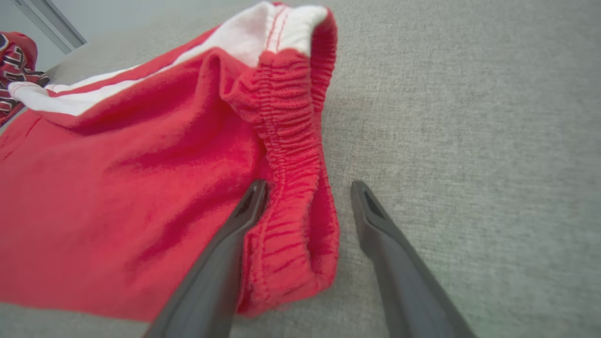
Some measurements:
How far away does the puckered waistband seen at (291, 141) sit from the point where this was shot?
Depth: 9 centimeters.
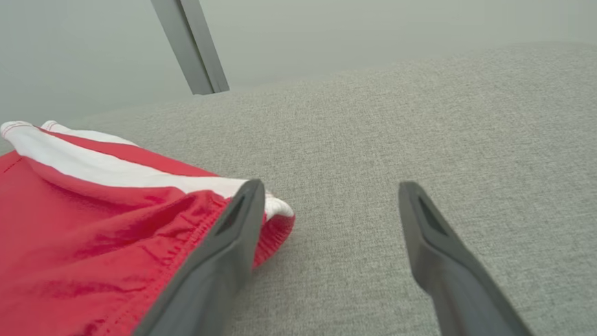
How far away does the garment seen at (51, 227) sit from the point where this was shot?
Depth: 22 centimeters.
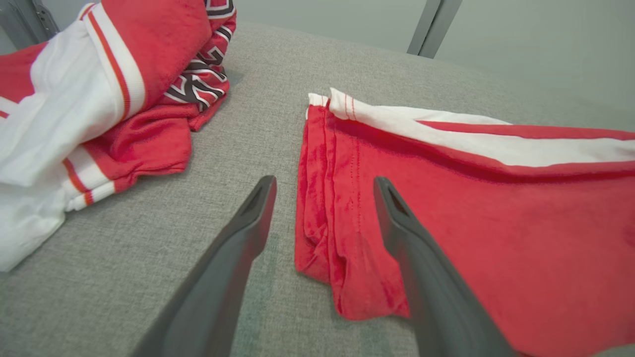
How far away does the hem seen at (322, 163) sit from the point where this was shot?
Depth: 17 centimeters.
